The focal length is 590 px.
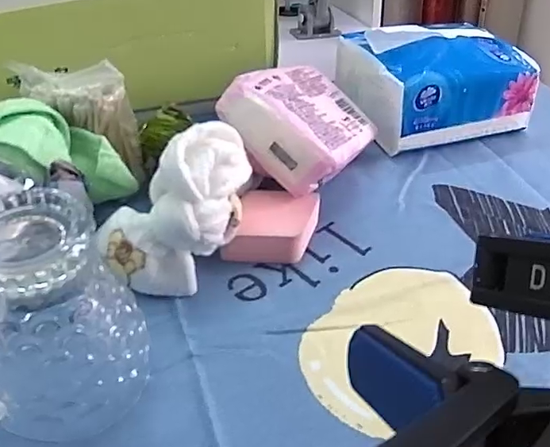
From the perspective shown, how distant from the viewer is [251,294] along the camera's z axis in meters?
0.294

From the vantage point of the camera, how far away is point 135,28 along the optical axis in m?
0.378

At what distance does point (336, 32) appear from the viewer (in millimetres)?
557

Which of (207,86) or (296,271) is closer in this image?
(296,271)

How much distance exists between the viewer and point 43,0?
47.5 cm

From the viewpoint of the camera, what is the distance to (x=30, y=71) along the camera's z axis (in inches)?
12.43

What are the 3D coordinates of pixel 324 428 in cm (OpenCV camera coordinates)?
(2.2, 8.4, 23.3)

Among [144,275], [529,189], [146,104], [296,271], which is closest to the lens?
[144,275]

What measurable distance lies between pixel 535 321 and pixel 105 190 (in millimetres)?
241

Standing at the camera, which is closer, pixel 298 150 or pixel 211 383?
pixel 211 383

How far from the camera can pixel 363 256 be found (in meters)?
0.321

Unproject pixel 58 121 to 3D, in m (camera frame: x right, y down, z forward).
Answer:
(-0.120, -0.056, 0.310)

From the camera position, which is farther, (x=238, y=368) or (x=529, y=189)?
(x=529, y=189)

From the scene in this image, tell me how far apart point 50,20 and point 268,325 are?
0.244 m

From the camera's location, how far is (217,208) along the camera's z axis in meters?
0.270

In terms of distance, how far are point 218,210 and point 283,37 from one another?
0.331m

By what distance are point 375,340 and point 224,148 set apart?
0.163 metres

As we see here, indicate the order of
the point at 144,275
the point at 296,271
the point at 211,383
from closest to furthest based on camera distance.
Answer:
the point at 211,383
the point at 144,275
the point at 296,271

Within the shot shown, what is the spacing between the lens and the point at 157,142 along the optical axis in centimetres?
34.3

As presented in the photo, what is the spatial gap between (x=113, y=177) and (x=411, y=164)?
20.1 centimetres

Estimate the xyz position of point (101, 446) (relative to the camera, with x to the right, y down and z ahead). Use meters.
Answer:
(-0.066, 0.091, 0.219)

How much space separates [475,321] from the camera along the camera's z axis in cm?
28.3

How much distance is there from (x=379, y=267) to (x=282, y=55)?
0.891 ft
